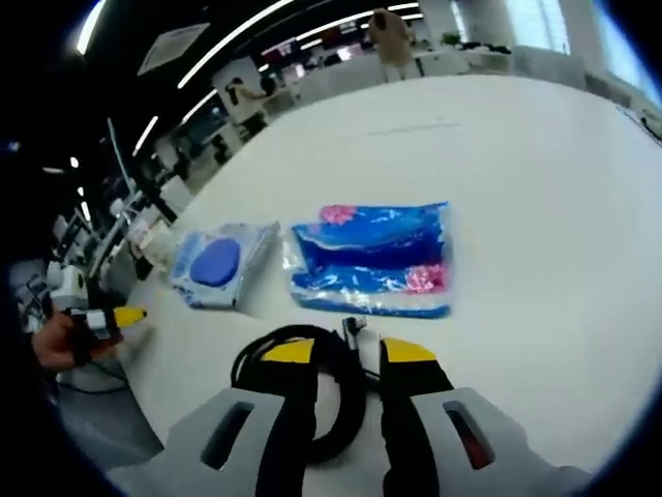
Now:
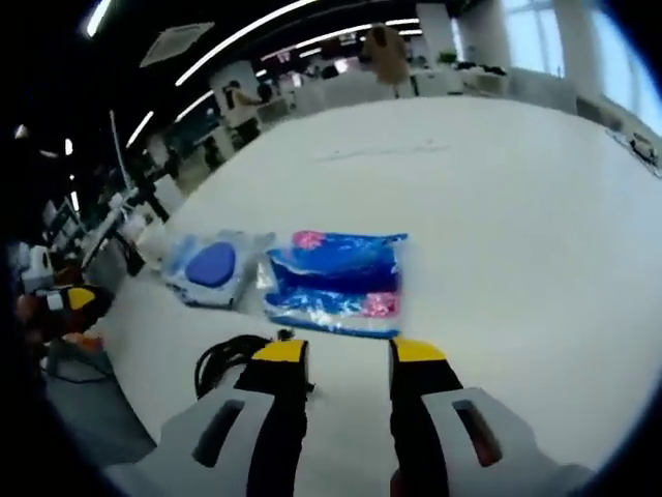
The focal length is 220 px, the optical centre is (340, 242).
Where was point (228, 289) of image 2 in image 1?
[230, 288]
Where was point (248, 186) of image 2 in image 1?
[254, 178]
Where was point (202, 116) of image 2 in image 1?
[208, 115]
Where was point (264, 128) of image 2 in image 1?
[270, 121]
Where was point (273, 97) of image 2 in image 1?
[277, 90]
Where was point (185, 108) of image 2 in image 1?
[190, 109]
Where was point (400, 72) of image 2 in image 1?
[405, 53]
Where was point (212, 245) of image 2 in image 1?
[215, 242]
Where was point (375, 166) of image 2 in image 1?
[386, 145]
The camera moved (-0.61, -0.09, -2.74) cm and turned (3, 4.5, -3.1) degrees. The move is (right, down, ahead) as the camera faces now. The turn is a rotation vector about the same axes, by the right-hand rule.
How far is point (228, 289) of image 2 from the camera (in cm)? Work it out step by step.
Match in image 1: (230, 288)
Lens distortion: too large to triangulate
Estimated depth ~ 22.7 cm
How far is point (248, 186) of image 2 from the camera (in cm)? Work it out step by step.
Match in image 1: (254, 178)
Lens distortion: too large to triangulate
Estimated depth ~ 45.4 cm
